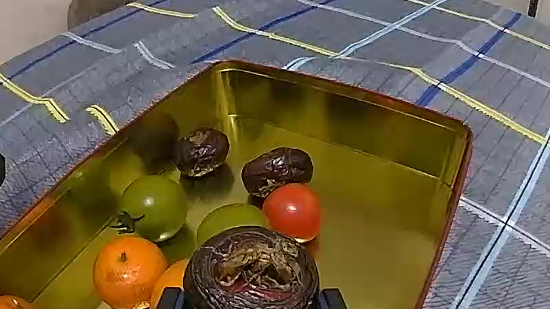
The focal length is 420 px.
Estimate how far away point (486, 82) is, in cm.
33.3
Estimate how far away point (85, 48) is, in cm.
45.4
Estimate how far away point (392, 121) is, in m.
0.24
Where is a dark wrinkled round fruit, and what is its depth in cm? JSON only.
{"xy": [201, 152], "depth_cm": 25.4}
